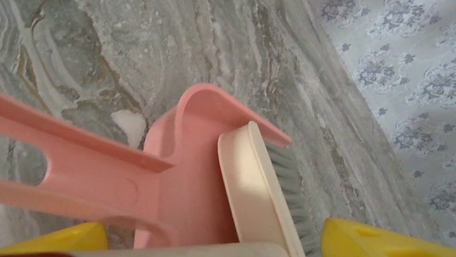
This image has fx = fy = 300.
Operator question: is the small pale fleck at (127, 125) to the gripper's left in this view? yep
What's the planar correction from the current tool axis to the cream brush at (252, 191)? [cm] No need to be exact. It's 2 cm right and 3 cm down in the gripper's frame.
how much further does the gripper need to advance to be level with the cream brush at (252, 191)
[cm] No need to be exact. Around 6 cm to go.
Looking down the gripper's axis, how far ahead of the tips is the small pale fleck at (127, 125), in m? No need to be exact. 0.07 m more.
